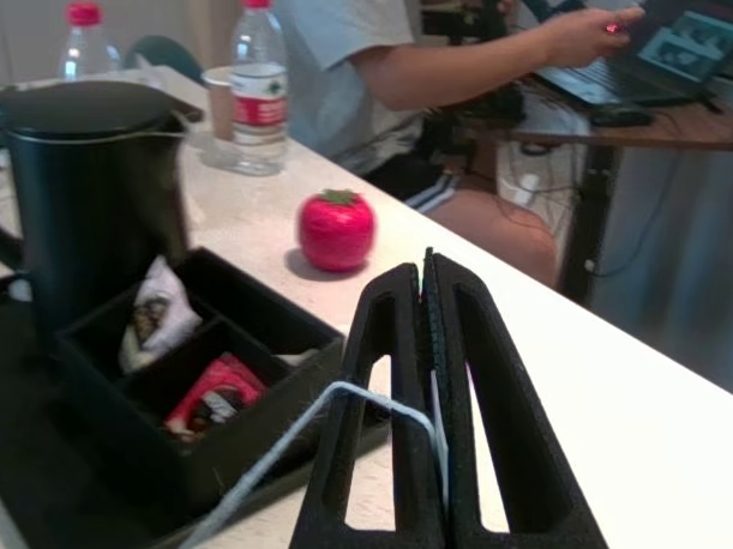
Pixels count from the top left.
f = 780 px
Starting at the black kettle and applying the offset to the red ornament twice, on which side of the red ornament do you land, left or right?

Right.

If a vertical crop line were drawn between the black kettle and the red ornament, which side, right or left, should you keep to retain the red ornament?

Right.

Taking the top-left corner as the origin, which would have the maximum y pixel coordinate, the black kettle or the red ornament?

The red ornament.

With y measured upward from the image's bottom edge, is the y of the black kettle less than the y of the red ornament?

No.

